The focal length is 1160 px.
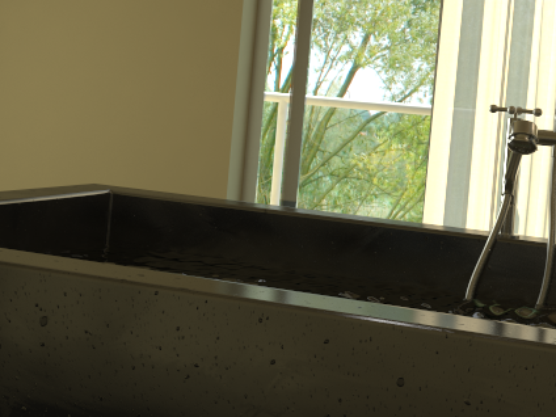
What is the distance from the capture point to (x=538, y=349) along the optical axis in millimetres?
1213

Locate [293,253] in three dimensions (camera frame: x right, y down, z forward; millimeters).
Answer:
(30, 88, 2340)

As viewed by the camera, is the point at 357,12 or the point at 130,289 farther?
the point at 357,12

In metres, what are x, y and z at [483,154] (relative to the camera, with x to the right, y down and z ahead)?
(0.77, -0.21, 4.37)

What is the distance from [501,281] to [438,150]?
7.45 ft

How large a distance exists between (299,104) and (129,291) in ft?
11.5

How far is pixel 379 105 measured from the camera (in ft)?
15.5

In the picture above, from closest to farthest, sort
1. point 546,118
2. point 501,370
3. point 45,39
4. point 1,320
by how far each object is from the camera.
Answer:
point 501,370 → point 1,320 → point 546,118 → point 45,39

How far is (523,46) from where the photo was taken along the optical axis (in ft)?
14.1

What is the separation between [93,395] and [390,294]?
878 millimetres

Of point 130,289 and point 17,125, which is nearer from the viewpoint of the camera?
point 130,289

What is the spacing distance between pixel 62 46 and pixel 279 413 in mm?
3936

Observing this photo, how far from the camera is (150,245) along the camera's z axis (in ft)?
8.04

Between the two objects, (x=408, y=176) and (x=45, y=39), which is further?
(x=45, y=39)

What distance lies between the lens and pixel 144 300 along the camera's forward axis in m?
1.37

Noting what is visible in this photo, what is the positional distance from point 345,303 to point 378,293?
79cm

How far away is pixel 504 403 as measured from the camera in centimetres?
123

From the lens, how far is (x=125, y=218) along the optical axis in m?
2.47

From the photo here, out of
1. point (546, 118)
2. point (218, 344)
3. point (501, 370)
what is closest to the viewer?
point (501, 370)

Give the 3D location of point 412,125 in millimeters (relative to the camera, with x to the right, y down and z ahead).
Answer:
(542, -336, 4676)

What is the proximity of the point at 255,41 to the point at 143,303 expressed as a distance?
11.8ft

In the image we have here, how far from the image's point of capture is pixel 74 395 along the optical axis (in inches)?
55.5

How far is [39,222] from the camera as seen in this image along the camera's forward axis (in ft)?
7.31
